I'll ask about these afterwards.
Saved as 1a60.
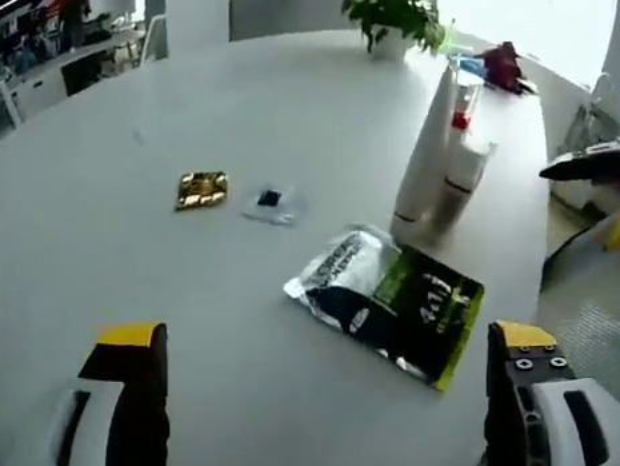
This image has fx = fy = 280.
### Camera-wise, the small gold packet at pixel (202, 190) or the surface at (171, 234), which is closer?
The surface at (171, 234), by the look of it.

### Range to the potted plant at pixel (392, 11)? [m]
The camera is 0.694 meters from the potted plant at pixel (392, 11).

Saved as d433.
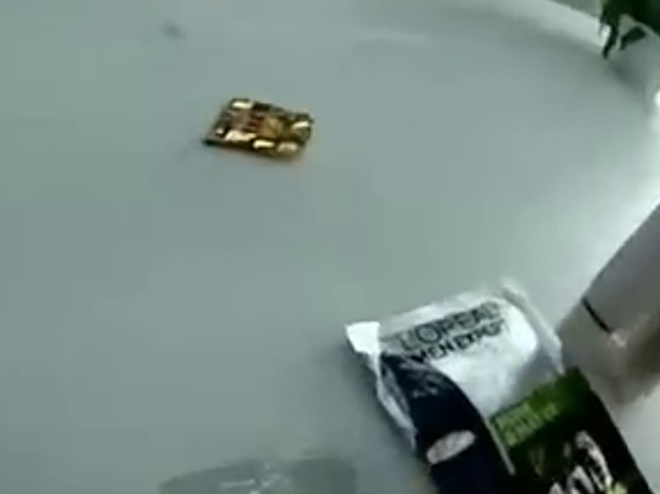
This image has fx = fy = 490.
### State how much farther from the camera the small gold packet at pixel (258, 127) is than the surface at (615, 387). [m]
Approximately 0.088 meters.

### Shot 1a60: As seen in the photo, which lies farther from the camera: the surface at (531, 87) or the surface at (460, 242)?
The surface at (531, 87), it's more distant.

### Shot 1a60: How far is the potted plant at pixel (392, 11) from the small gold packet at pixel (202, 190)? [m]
It's about 0.869 meters.

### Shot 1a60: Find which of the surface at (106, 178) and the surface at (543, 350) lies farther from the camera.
The surface at (106, 178) lies farther out.

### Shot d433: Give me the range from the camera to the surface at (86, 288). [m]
Roughly 0.205 meters.

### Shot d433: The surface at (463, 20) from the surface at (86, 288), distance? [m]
Around 0.695 meters, point to point.

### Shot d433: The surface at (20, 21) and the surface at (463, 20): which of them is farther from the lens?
The surface at (463, 20) is the more distant one.

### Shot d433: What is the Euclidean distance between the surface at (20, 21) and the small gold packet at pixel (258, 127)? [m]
Roughly 0.367 meters in a straight line.

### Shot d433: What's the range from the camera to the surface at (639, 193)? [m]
It's about 0.429 meters away.

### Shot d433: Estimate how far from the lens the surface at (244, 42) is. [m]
Looks like 0.431 meters.

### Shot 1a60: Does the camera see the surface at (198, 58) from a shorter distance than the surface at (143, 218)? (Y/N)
N.

